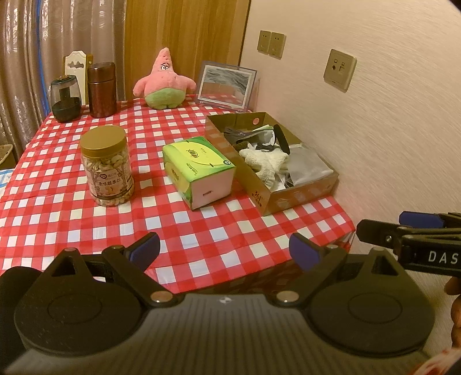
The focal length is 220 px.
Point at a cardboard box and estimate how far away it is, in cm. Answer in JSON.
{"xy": [199, 171], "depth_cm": 37.7}
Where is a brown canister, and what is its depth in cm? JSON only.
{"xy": [101, 74], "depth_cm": 58.4}
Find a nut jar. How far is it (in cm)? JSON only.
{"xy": [103, 145], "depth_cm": 32.6}
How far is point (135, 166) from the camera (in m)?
0.496
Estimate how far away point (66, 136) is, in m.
0.557
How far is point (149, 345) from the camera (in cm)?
3.8
